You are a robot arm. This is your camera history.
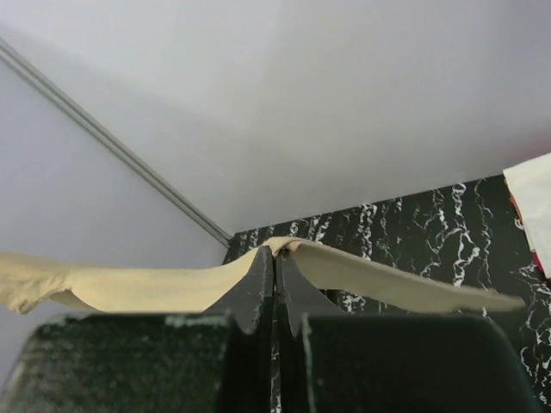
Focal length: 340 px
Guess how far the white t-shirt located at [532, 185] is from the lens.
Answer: 572 millimetres
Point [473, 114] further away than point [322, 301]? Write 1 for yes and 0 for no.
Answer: 1
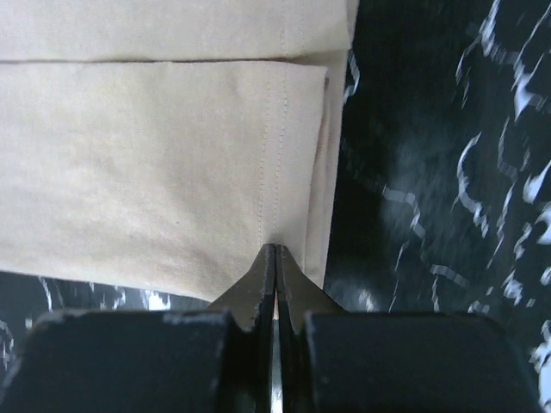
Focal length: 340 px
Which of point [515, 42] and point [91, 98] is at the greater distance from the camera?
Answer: point [91, 98]
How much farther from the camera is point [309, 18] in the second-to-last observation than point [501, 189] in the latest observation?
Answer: 416 millimetres
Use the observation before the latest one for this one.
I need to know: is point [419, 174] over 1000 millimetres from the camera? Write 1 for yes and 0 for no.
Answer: 0
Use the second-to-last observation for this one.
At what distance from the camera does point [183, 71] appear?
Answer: 692 millimetres
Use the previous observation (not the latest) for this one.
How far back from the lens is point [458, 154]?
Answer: 689 millimetres
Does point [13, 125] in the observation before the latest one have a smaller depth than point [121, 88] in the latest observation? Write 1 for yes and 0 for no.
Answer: 0
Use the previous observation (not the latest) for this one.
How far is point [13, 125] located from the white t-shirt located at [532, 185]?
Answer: 1079 millimetres
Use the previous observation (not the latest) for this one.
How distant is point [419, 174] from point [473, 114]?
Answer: 179 millimetres
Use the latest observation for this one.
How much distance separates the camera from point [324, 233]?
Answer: 144 millimetres
